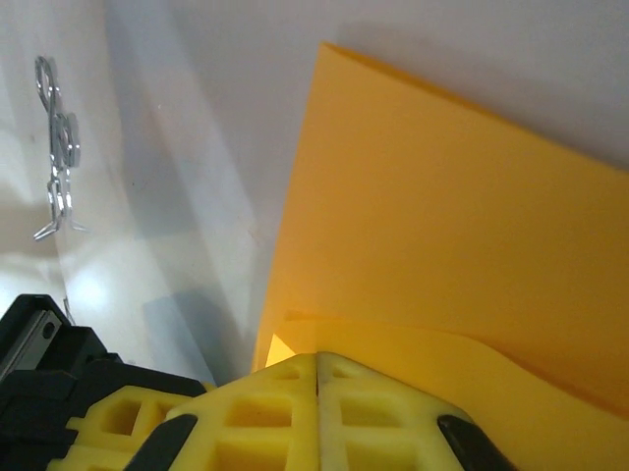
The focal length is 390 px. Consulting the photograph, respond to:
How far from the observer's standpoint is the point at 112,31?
18.1 centimetres

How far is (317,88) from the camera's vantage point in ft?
0.26

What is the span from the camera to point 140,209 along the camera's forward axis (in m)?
0.20

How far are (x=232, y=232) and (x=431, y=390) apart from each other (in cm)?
7.8

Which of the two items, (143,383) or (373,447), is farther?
(143,383)

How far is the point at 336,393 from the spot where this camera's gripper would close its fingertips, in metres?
0.02

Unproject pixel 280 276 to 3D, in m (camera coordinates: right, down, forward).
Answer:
(-0.008, 0.011, 0.102)

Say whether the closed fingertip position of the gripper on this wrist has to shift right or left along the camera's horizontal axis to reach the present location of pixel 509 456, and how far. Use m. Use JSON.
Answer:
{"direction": "right", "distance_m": 0.030}

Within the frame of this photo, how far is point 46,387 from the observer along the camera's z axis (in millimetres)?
117

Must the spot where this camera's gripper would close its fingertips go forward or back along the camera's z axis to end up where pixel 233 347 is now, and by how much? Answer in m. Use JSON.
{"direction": "forward", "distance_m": 0.048}

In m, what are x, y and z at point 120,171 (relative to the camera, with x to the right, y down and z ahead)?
(-0.109, -0.036, 0.217)

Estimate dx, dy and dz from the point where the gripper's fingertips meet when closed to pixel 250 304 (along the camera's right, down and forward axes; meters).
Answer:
(-0.021, -0.011, 0.030)

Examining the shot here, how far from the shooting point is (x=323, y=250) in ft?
0.28

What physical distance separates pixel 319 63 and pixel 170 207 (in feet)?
0.36

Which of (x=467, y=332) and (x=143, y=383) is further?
(x=143, y=383)

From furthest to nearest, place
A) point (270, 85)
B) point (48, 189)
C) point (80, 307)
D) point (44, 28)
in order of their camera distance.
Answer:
point (80, 307) > point (48, 189) > point (44, 28) > point (270, 85)

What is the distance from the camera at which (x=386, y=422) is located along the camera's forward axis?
72mm

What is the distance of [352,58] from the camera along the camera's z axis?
0.234ft

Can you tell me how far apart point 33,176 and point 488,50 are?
689 millimetres

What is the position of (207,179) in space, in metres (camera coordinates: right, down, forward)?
(-0.035, -0.019, 0.131)

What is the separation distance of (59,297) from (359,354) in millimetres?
707

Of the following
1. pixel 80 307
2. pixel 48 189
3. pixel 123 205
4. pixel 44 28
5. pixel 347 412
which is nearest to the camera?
pixel 347 412

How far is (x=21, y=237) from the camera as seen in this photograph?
58.4cm

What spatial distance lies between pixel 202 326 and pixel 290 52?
0.385 ft

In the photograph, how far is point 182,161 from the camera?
145 mm

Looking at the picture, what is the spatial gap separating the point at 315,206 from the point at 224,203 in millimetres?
49

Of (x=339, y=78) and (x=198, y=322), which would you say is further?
(x=198, y=322)
